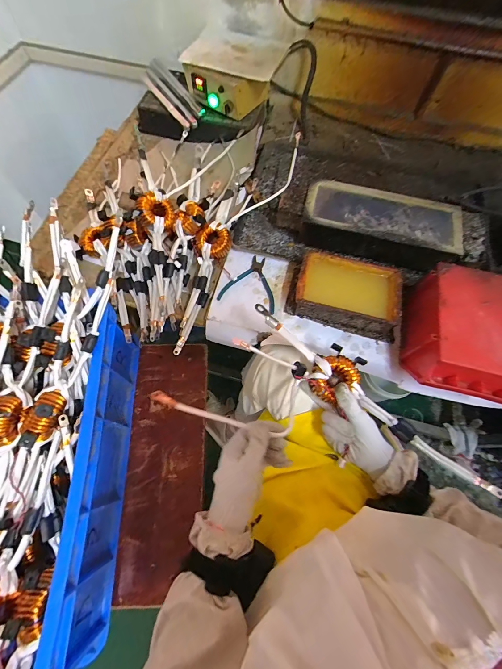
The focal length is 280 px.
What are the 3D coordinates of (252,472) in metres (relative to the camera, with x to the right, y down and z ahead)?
(0.001, 0.182, 0.371)

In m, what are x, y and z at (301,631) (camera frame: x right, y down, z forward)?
(0.037, 0.220, 0.208)

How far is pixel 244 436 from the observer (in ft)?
1.272

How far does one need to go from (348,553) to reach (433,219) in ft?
2.152

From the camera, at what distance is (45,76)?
3.130 ft

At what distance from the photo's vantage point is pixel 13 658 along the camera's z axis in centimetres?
36.0

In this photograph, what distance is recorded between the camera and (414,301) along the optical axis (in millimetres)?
648

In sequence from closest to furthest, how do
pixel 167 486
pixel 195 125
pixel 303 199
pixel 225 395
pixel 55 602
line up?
pixel 55 602
pixel 167 486
pixel 303 199
pixel 195 125
pixel 225 395

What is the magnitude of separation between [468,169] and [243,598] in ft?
3.932

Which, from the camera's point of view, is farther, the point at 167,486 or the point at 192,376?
the point at 192,376

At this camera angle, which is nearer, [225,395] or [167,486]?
[167,486]

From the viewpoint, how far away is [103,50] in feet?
3.406

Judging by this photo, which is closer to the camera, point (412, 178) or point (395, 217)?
point (395, 217)

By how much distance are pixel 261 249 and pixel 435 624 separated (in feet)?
2.098

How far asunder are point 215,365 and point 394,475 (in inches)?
32.92

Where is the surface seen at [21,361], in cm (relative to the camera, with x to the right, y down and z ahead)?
(-39.1, 4.7, 47.9)

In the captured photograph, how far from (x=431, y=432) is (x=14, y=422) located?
1486 millimetres

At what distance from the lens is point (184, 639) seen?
28.6cm

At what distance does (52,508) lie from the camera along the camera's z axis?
1.477 ft

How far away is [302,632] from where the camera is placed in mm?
207

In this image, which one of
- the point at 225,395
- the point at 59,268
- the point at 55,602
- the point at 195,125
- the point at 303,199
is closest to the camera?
the point at 55,602

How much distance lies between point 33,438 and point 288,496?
15.30 inches

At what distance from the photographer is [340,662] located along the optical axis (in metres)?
0.182
